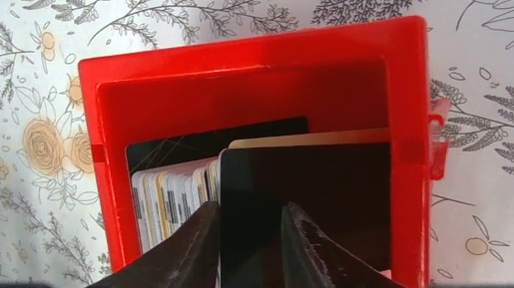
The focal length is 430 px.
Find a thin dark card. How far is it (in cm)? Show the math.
Location: (182, 148)
Opposite edges: (128, 159), (308, 123)
Apparent span = sqrt((308 - 128)^2 + (159 - 123)^2) = 184 px
Actual span: about 7.3 cm
Distance = focal length * actual span / apparent span = 430 * 7.3 / 184 = 17.1 cm
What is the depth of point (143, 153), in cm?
16.0
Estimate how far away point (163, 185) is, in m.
0.156
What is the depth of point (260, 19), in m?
0.206
